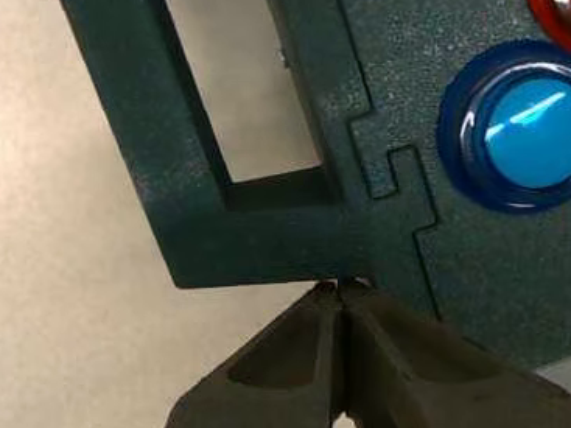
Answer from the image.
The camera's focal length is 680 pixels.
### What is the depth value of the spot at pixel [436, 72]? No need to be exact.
Maybe 12 cm.

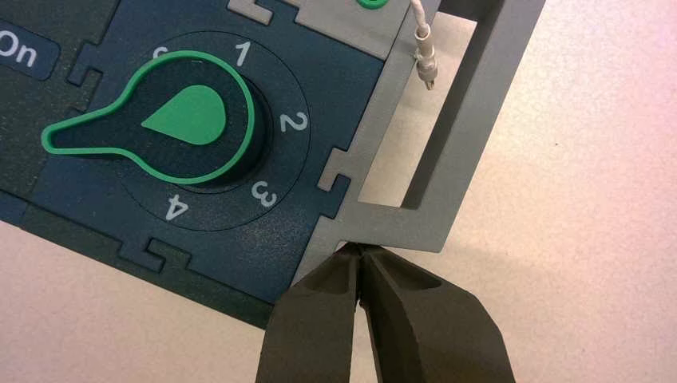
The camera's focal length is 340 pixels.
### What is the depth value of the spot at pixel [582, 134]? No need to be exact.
Maybe 20 cm.

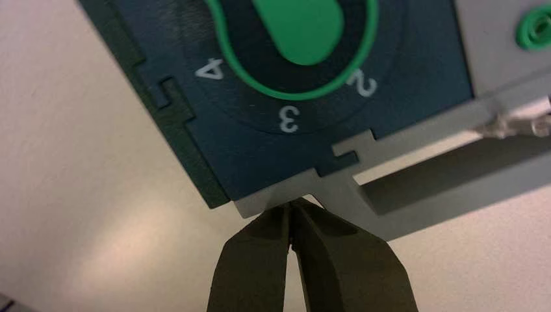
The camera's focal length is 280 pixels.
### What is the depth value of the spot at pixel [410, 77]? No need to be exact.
Maybe 9 cm.

